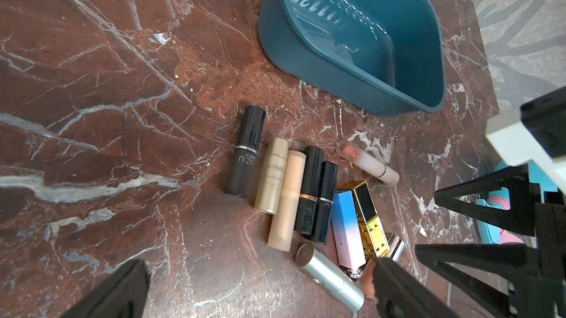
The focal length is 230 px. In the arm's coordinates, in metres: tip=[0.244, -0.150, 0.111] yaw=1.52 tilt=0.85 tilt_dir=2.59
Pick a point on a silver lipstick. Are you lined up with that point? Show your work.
Silver lipstick: at (327, 273)
Going straight down, the gripper lands at: (196, 237)
Offset right in the image ~ 0.114 m
Offset up in the image ~ -0.033 m
Image right, in the arm's axes = (cos(yaw), sin(yaw)) = (cos(1.52), sin(1.52)) = (0.051, 0.999)
Image up, in the arm's axes = (-sin(yaw), cos(yaw)) = (-0.999, 0.051)
Move = offset right * image right + offset up * image up = 0.114 * (0.051, 0.999) + (-0.033) * (-0.999, 0.051) = (0.039, 0.112) m
Target = tip + move = (0.244, -0.150) + (0.039, 0.112) = (0.283, -0.038) m
Distance to move = sqrt(0.039**2 + 0.112**2) = 0.119 m
Lined up (within 0.02 m)? 0.119 >= 0.02, so no
